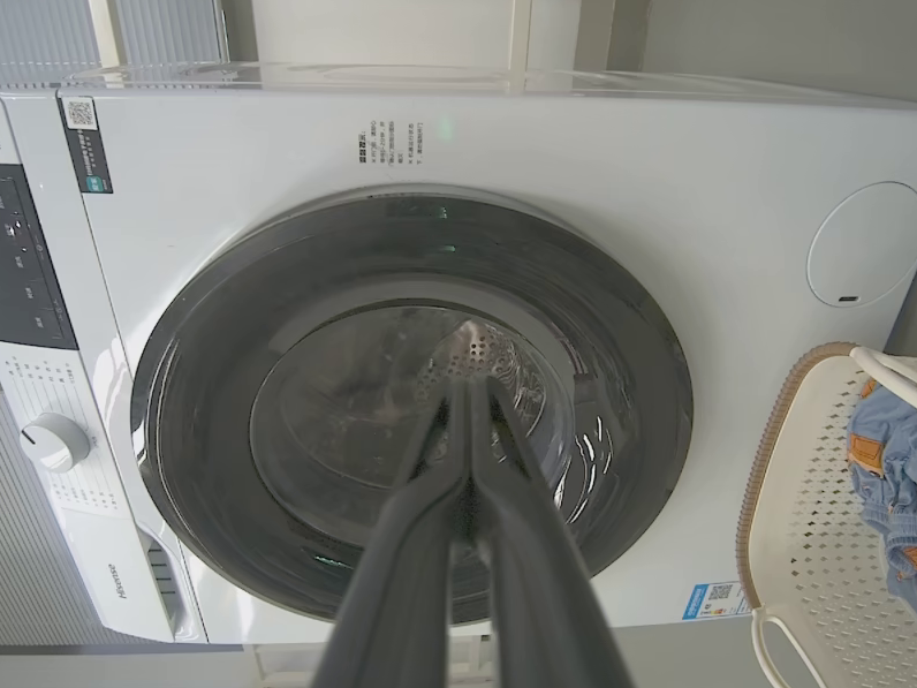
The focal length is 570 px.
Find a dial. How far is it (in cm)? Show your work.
Location: (55, 441)
Edges: (33, 421), (77, 464)
Apparent size = √((77 - 33)² + (464 - 421)²) = 62 px
True size ≈ 5.2 cm
Depth = focal length × true size / apparent size = 570 × 5.2 / 62 = 47.8 cm
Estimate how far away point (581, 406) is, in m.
0.486
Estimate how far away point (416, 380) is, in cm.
52.5
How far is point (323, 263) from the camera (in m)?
0.379
